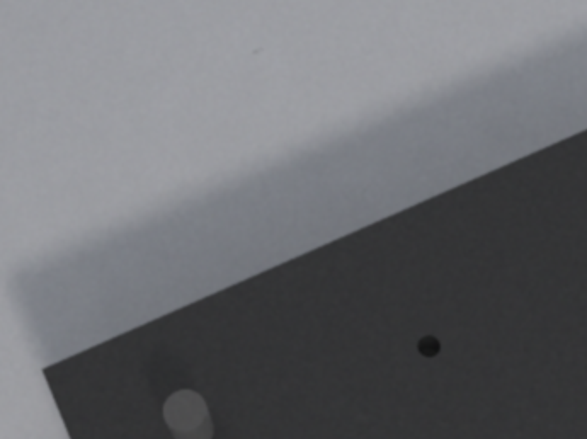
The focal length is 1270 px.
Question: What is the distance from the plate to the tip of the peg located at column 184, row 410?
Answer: 0.6 in

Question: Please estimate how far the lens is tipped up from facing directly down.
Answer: 26 deg

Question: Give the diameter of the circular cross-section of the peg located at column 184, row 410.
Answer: 0.4 in

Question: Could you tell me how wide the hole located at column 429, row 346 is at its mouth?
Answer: 0.2 in

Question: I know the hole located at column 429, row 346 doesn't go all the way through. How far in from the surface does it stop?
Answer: 0.4 in

